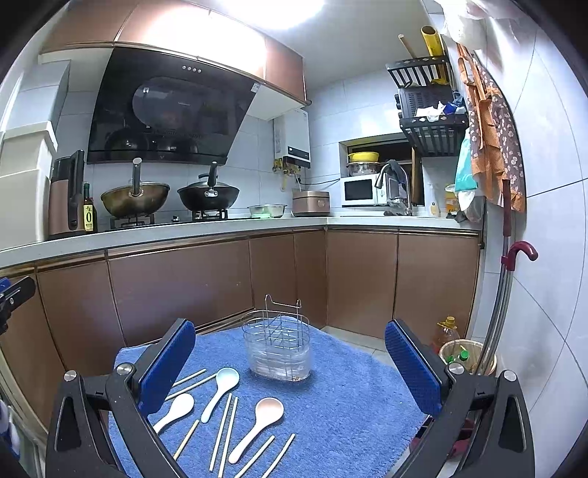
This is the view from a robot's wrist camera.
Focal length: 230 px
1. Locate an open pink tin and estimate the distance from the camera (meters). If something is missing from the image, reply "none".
none
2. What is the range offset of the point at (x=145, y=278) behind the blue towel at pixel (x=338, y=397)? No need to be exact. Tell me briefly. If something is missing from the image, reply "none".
Close to 0.23 metres.
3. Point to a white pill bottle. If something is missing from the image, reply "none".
none
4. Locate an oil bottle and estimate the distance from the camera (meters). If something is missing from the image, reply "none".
(x=447, y=331), 0.82 metres
